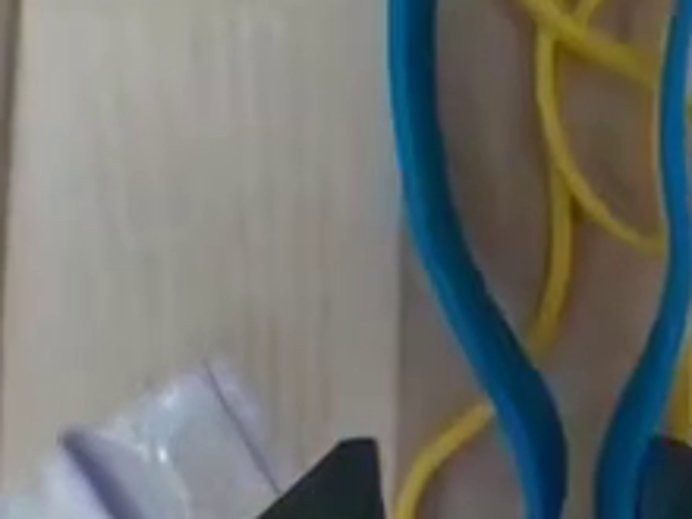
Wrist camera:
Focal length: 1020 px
Point [155, 322]: less than 2 inches from camera? Answer yes or no. Answer: No
Say the depth of point [158, 416]. Report lengths in inches. No need to be exact. Say it as you would aloud. Answer: Five inches
camera to point [316, 397] distance pls
Report lengths in inches. No need to be exact. Say it as you would aloud. Answer: Five inches
Looking at this photo, what's the depth of point [51, 445]? Report lengths in inches. No need to be exact. Say it as you would aloud. Answer: Five inches
How far into the scene is point [171, 209], counting from the camera? Report lengths in inches. No need to be exact. Say it as you would aloud. Answer: Five inches
Kindly provide the distance between point [187, 20] and point [202, 470]. Report lengths in inches. No need to be exact. Say it as you would aloud. Answer: Two inches
